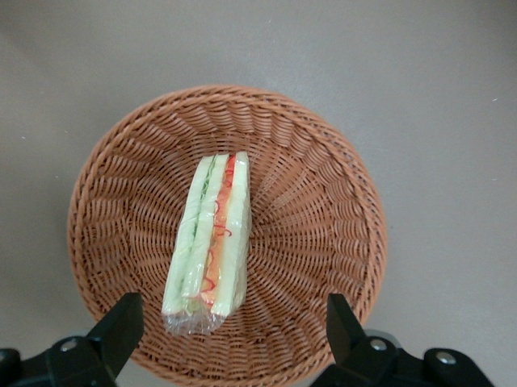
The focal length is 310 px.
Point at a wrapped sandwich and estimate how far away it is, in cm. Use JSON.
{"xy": [208, 242], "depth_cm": 23.6}
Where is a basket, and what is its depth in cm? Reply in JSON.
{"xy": [323, 210], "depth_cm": 31.7}
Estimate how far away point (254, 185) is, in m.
0.313
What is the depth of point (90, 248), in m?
0.302
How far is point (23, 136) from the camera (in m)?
0.332
